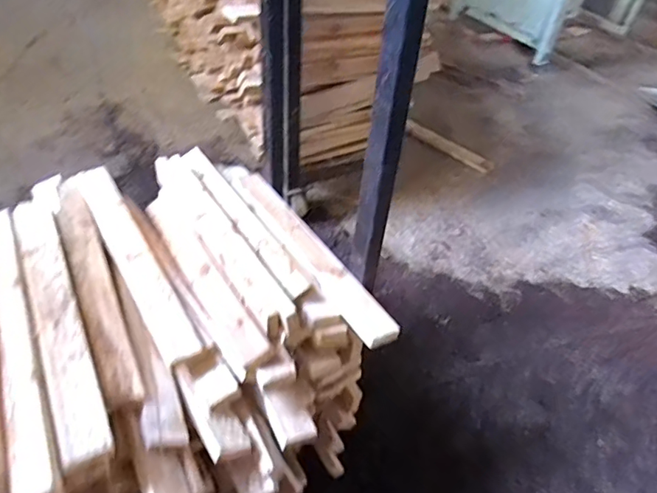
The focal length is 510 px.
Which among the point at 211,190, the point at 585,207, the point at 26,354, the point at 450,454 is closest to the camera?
the point at 26,354

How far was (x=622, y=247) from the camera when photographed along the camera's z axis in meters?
1.772

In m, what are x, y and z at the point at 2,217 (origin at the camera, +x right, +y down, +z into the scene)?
(-0.533, -0.048, 0.841)

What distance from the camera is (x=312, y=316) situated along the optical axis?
0.786 metres

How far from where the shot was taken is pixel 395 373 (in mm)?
1290

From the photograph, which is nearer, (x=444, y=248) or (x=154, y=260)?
(x=154, y=260)

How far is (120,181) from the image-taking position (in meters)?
1.792

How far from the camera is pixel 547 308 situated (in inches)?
60.04

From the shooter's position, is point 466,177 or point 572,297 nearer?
point 572,297

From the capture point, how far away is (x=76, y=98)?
2.199 m

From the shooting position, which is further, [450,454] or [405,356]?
[405,356]

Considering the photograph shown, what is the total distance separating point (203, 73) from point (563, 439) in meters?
1.548

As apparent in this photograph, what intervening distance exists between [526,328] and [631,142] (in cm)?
126.7

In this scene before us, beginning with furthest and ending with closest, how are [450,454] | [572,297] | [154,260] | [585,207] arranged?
[585,207] > [572,297] > [450,454] > [154,260]

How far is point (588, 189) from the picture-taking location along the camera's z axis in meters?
1.993

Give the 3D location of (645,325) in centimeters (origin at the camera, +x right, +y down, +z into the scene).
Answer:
(93.7, 23.2, 151.9)

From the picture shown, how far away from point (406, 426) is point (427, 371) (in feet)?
0.528

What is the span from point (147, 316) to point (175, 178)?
13.76 inches

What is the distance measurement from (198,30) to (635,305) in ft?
5.553

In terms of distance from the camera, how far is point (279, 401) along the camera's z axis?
769mm

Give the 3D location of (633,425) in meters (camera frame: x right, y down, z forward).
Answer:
(0.755, 0.443, 1.274)

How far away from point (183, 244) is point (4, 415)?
0.401 m

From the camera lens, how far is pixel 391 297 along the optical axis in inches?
58.90
